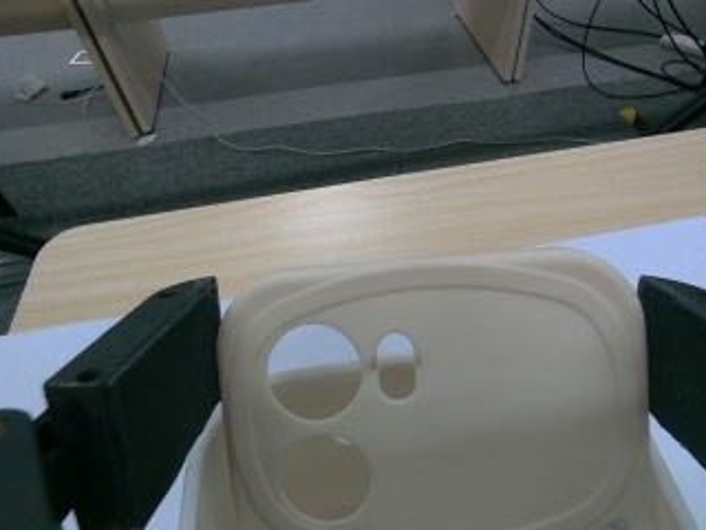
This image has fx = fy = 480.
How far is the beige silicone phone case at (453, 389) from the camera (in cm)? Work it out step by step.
Actual size ≈ 7.6 cm
Edge pixels: (223, 389), (645, 389)
Size in the image = 645 − 223 = 422 px
Distance from the camera = focal length × actual size ÷ size in the image = 480 × 7.6 ÷ 422 = 8.6 cm
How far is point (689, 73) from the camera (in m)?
1.59
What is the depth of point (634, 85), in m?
1.56
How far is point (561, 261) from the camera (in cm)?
8.6
